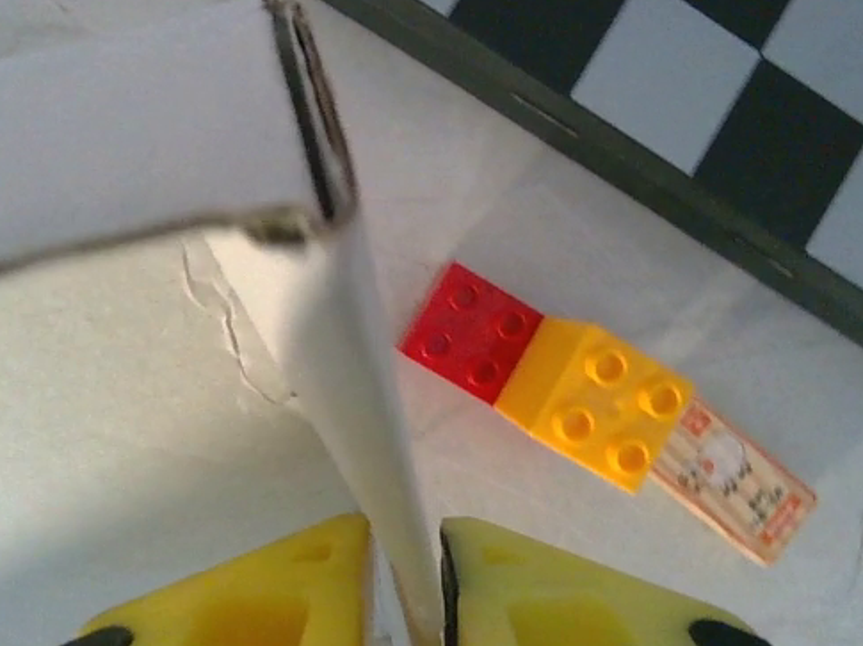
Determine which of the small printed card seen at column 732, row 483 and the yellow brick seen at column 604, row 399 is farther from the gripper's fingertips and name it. small printed card
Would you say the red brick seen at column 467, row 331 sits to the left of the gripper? No
